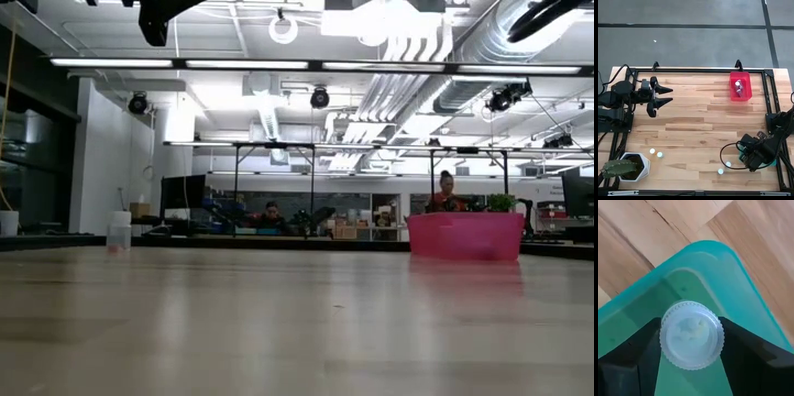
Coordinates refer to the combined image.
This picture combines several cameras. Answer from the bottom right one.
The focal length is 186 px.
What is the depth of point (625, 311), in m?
0.16
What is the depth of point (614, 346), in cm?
16.0
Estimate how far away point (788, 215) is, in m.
0.16
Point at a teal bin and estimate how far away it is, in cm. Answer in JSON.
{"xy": [712, 250], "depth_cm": 15.8}
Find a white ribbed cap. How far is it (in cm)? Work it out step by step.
Position in the image: (691, 335)
Endpoints: (687, 369), (696, 302)
Size in pixels = √((696 − 687)² + (369 − 302)²) = 68 px
Physical size ≈ 3.2 cm
Depth = focal length × physical size / size in pixels = 186 × 3.2 / 68 = 8.8 cm
